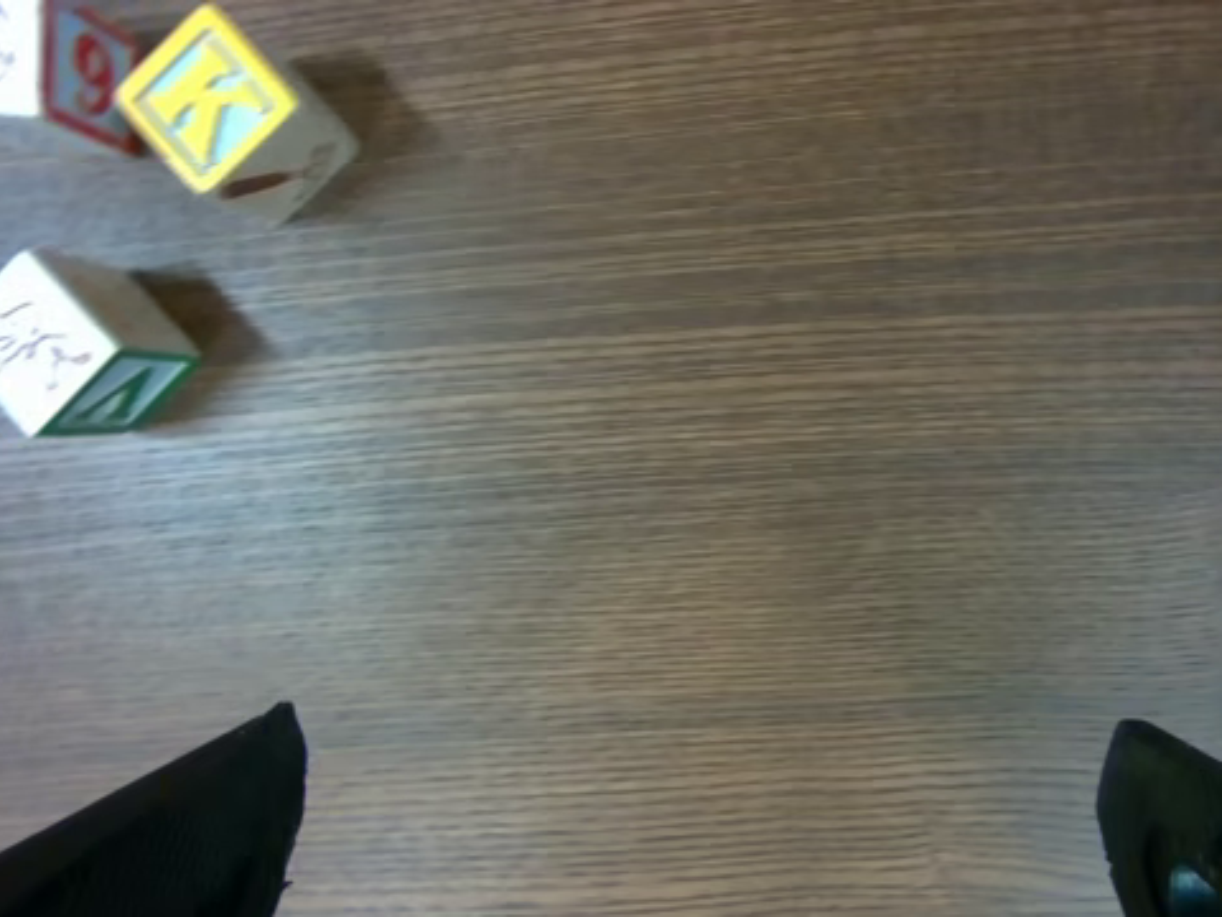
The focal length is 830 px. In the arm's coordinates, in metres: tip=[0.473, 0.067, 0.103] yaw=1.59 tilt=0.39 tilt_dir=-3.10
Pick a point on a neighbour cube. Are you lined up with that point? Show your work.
Neighbour cube: pixel (16, 64)
Spot straight below the gripper: (708, 579)
Offset right in the picture ≈ -0.151 m
Offset up in the picture ≈ 0.116 m
Picture right, in the arm's axes = (cos(yaw), sin(yaw)) = (cos(1.59), sin(1.59)) = (-0.019, 1.000)
Picture up, in the arm's axes = (-sin(yaw), cos(yaw)) = (-1.000, -0.019)
Move = offset right · picture right + offset up · picture up = -0.151 · (-0.019, 1.000) + 0.116 · (-1.000, -0.019) = (-0.113, -0.153) m
New position = tip + move = (0.473, 0.067) + (-0.113, -0.153) = (0.360, -0.086) m
Distance to move = √((-0.113)² + (-0.153)²) = 0.190 m
Lined up (within 0.02 m)? 0.190 ≥ 0.02, so no
